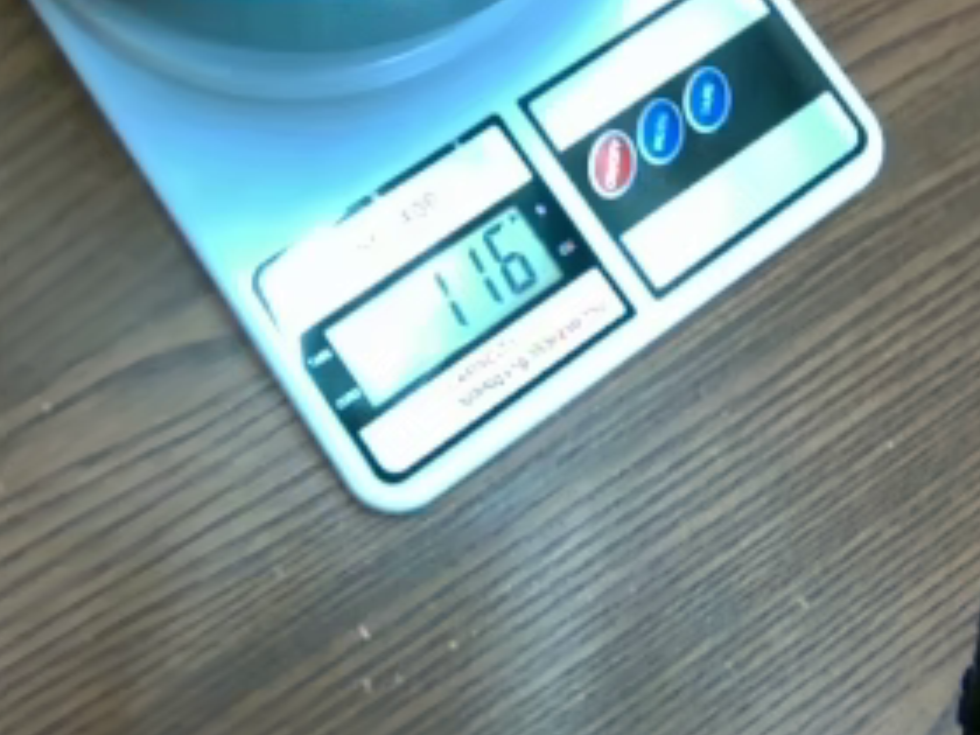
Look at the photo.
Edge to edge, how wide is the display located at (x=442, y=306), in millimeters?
About 20 millimeters across.

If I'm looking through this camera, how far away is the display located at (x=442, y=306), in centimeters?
That's 25.2 centimeters.

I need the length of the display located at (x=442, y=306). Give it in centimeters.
close to 5.1 centimeters

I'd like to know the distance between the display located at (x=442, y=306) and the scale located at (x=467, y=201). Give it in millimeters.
Best guess: 24 millimeters.

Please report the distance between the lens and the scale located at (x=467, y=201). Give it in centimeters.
That's 25.7 centimeters.

